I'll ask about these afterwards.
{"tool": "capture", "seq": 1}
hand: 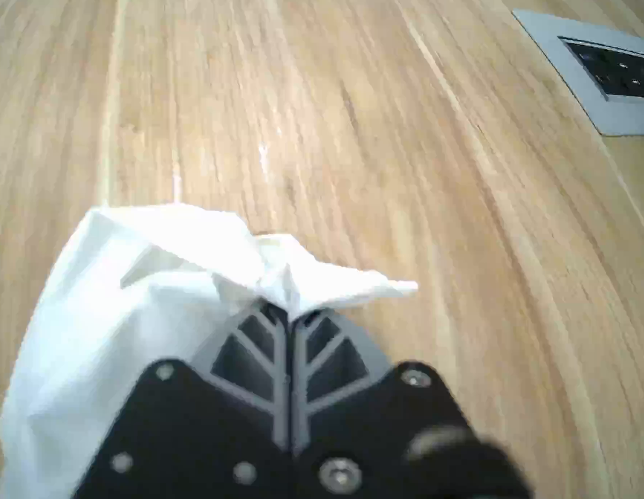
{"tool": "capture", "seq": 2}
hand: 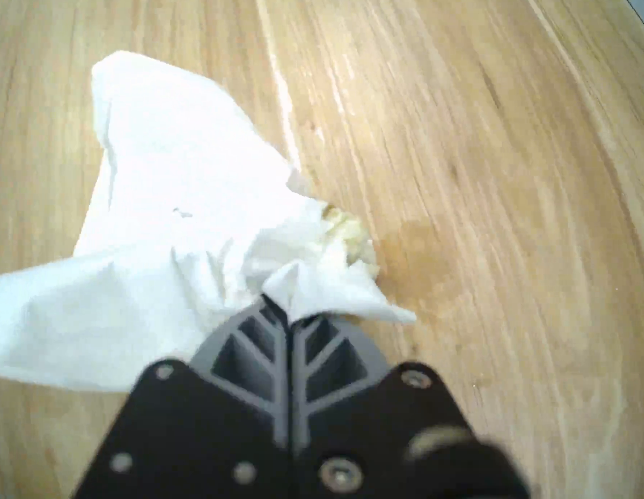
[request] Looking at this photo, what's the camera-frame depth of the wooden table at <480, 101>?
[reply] Roughly 17.2 cm
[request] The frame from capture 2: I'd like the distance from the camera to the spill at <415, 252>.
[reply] Roughly 15.6 cm
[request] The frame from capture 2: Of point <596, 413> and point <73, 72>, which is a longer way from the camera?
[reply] Point <73, 72>
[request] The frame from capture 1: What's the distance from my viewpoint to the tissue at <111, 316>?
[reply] Roughly 10.7 cm
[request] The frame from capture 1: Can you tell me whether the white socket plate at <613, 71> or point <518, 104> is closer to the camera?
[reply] Point <518, 104>
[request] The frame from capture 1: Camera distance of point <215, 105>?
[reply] Roughly 14.7 cm
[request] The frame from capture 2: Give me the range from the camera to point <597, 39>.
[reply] Roughly 18.7 cm
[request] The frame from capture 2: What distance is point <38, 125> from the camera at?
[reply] Roughly 16.1 cm
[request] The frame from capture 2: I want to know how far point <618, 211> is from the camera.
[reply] Roughly 16.4 cm
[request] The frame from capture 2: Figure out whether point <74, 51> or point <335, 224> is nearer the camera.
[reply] Point <335, 224>
